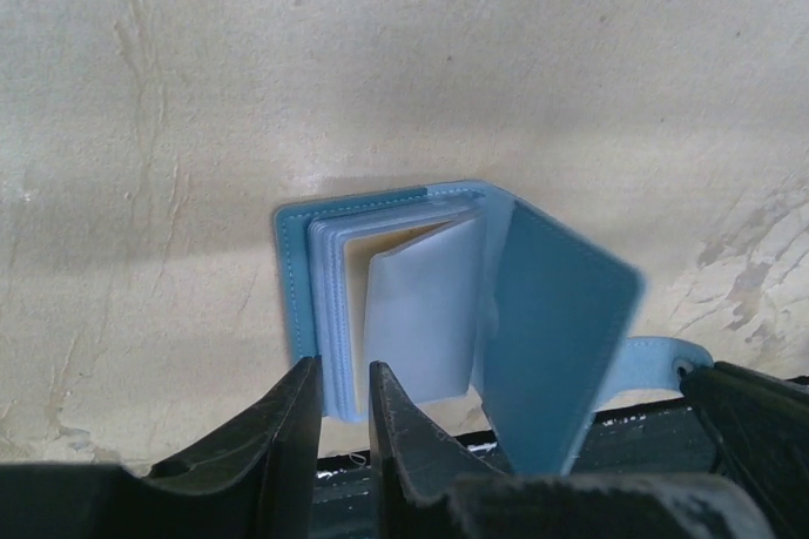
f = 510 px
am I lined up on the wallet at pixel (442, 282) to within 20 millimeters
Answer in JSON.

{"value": false}

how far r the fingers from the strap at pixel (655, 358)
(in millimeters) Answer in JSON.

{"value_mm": 123}

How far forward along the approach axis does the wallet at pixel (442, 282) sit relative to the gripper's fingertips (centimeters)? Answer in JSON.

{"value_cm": 4.7}

